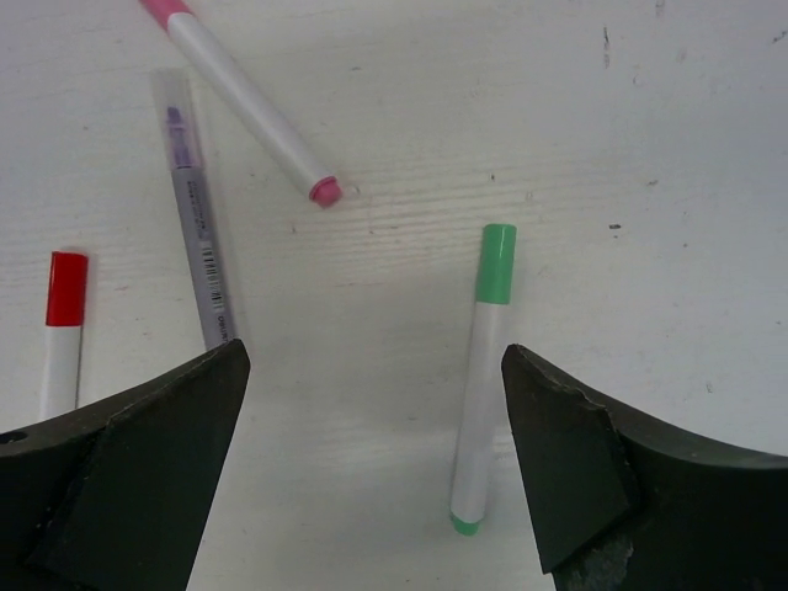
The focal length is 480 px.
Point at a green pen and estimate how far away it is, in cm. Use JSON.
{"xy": [483, 369], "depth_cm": 19.2}
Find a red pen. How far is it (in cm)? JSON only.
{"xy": [62, 325], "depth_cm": 19.7}
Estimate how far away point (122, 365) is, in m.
0.203
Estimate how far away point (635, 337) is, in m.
0.188
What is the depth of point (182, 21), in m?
0.187
